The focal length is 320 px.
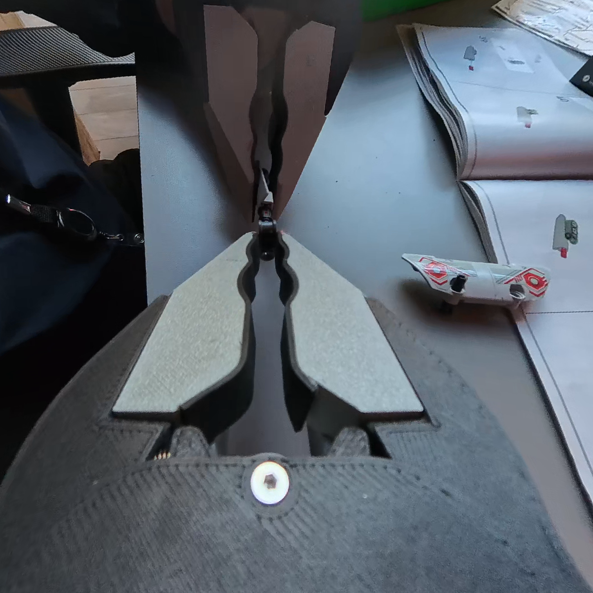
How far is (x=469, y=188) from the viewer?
0.219m

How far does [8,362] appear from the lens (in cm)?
19.7

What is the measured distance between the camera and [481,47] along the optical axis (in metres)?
0.284

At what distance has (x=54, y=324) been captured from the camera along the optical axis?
0.703ft

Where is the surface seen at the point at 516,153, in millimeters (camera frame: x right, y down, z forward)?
(147, -99, 217)

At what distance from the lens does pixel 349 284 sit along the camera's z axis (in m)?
0.103

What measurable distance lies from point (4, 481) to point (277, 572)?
4.7cm

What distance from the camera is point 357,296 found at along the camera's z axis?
0.098m

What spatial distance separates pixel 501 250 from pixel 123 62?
443 millimetres

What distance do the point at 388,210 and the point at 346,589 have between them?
0.198 meters

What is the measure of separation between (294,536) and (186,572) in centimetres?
1.5

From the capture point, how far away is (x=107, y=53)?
249 millimetres

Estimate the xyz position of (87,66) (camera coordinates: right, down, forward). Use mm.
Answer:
(-251, -279, 331)

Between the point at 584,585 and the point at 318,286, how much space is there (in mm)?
73

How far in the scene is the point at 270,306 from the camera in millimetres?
176

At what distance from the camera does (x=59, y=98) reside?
378mm

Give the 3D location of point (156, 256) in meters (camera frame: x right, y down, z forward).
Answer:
(-0.082, -0.025, 0.177)
